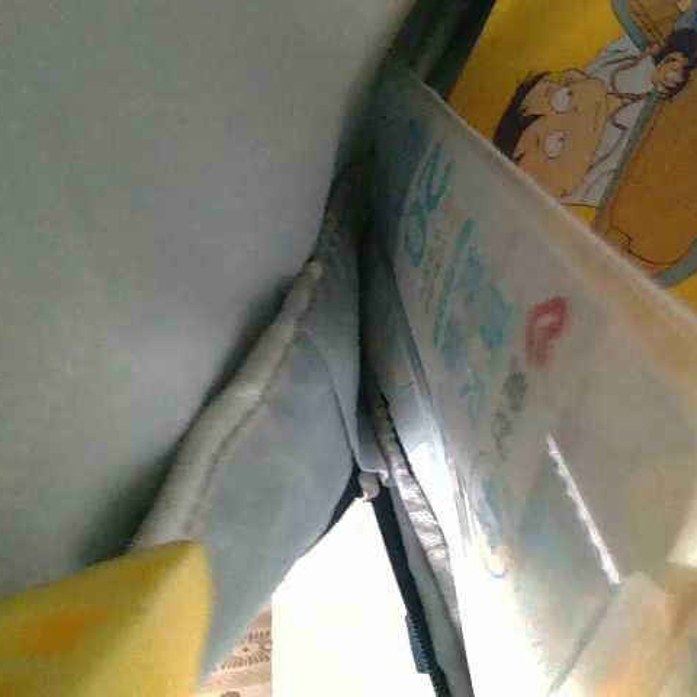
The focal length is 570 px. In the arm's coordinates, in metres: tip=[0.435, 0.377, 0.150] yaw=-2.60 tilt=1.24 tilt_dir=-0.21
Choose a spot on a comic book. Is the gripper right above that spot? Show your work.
Comic book: pixel (681, 160)
Spot straight below the gripper: (503, 555)
Error right in the picture ≈ 0.024 m
Error up in the picture ≈ 0.077 m
Picture right, in the arm's axes = (cos(yaw), sin(yaw)) = (cos(-2.60), sin(-2.60)) = (-0.857, -0.516)
Picture up, in the arm's axes = (-sin(yaw), cos(yaw)) = (0.516, -0.857)
Move = error right × picture right + error up × picture up = 0.024 × (-0.857, -0.516) + 0.077 × (0.516, -0.857) = (0.019, -0.078) m
New position = tip + move = (0.435, 0.377) + (0.019, -0.078) = (0.454, 0.299) m
Length of the move = √(0.019² + (-0.078)²) = 0.080 m
Lined up (within 0.02 m)? 0.080 ≥ 0.02, so no
